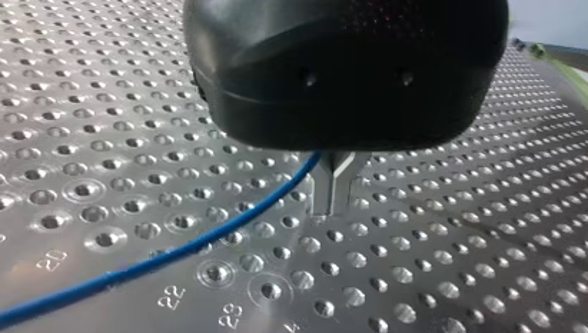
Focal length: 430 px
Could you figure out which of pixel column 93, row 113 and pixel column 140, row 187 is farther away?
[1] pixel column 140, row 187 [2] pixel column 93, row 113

[2]

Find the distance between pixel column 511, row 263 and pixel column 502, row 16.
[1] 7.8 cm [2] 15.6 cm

[2]

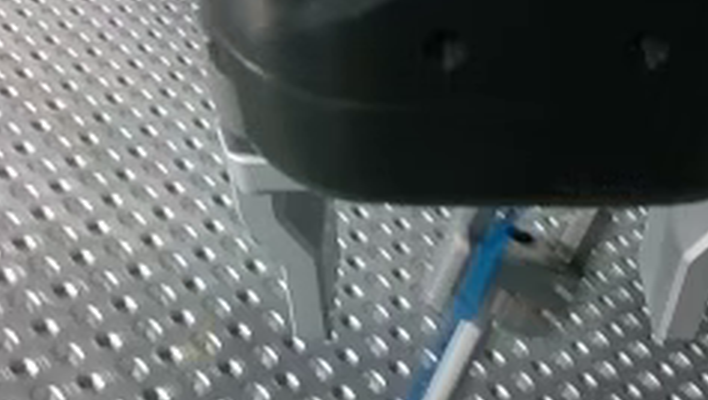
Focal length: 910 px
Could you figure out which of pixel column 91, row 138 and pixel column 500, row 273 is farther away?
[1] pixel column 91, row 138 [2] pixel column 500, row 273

[1]

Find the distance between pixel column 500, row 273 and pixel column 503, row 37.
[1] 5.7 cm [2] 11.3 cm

[2]

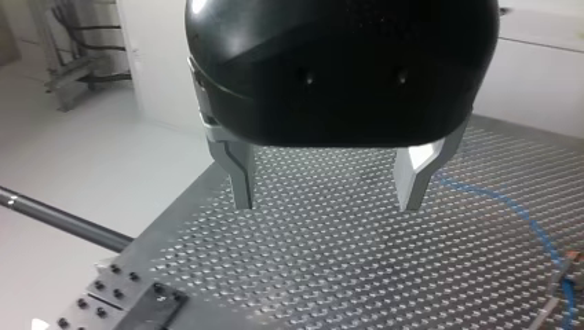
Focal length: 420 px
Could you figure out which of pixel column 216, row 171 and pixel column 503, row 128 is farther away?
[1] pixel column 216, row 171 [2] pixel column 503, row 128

[2]

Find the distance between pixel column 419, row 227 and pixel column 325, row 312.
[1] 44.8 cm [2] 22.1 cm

[2]

